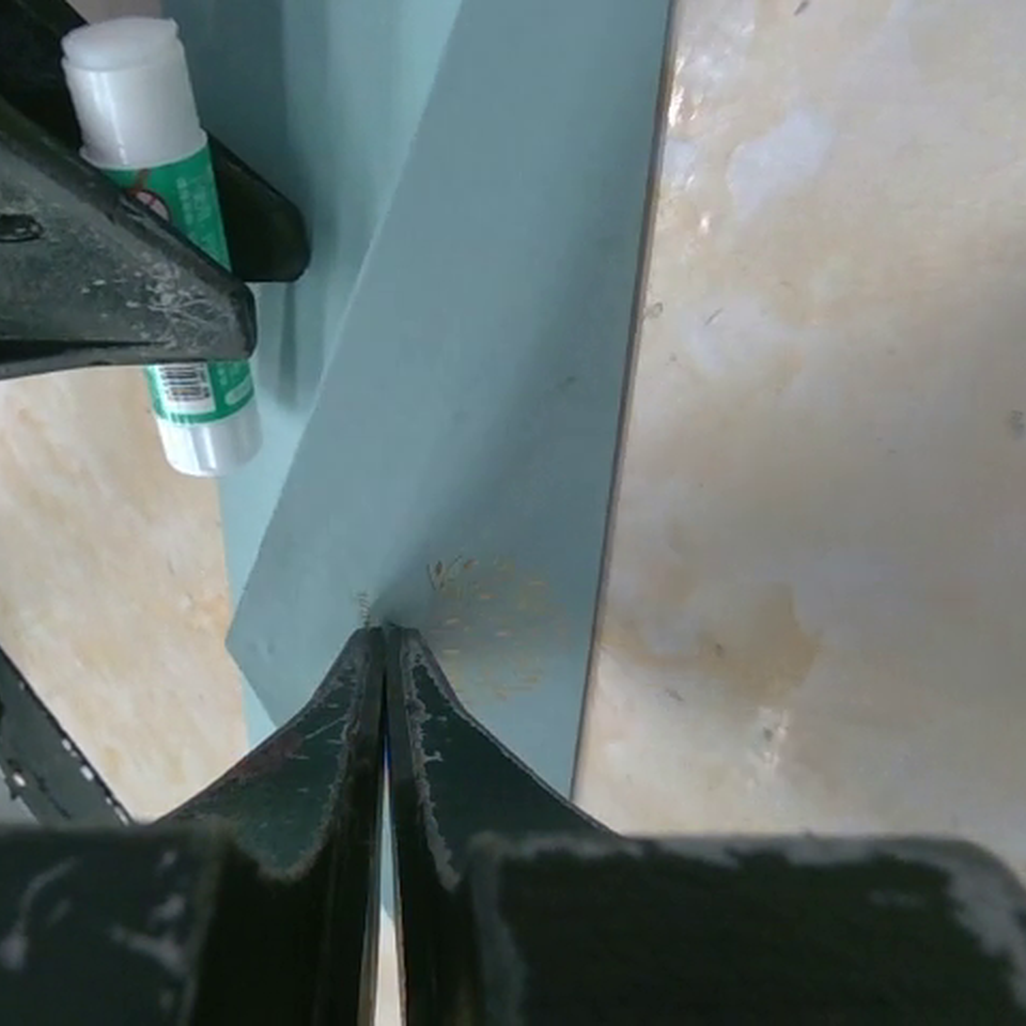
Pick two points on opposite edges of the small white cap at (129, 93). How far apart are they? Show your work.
True span ≈ 1.7 cm
Endpoints: (75, 107), (189, 79)
Span in the image = √((189 - 75)² + (107 - 79)²) = 117 px
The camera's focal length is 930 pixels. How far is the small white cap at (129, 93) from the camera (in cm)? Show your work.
Distance = focal length × true span / span in the image = 930 × 1.7 / 117 = 13.5 cm
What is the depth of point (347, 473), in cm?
18.0
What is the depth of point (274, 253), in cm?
16.4
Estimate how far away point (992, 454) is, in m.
0.098
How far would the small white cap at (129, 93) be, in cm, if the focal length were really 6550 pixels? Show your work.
Distance = focal length × true span / span in the image = 6550 × 1.7 / 117 = 95.2 cm
